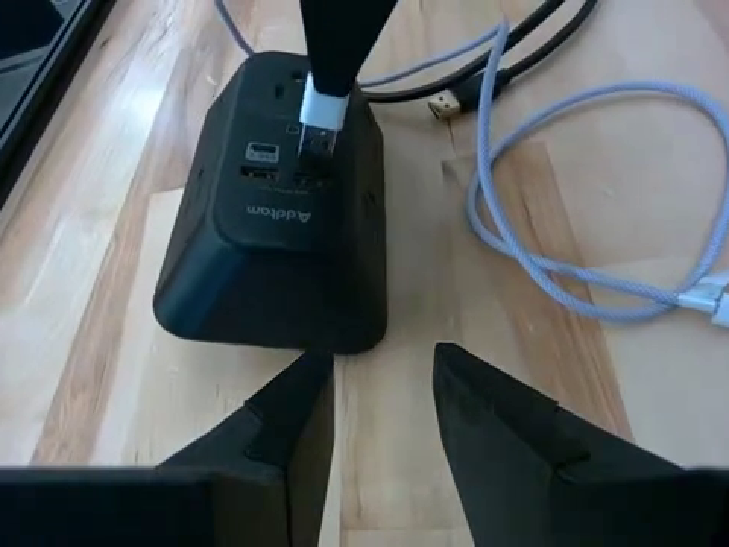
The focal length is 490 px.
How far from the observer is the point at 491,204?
20.5 centimetres

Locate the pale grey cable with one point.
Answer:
(611,213)

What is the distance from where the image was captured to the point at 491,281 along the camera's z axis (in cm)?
19.5

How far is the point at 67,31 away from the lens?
41.4cm

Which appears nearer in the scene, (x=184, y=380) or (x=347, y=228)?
(x=347, y=228)

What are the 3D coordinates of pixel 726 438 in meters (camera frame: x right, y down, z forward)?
(0.105, 0.048, 0.147)

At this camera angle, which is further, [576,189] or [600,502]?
[576,189]

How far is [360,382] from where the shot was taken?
18.4cm

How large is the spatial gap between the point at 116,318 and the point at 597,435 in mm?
226

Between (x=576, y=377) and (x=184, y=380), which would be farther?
(x=184, y=380)

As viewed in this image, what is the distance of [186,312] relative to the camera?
0.564ft

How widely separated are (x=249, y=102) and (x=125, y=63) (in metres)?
0.270

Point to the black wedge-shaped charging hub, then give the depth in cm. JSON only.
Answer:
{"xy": [278, 213], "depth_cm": 16.0}

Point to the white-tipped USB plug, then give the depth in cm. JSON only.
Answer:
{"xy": [322, 117], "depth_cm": 16.6}

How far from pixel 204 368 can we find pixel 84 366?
6.5 cm

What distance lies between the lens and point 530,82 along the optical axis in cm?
25.4

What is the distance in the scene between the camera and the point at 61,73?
1.276 feet

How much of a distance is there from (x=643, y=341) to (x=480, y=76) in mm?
154

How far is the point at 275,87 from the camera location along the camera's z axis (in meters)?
0.197

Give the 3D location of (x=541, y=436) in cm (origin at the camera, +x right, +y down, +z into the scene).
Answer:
(2.3, 2.2, 6.6)
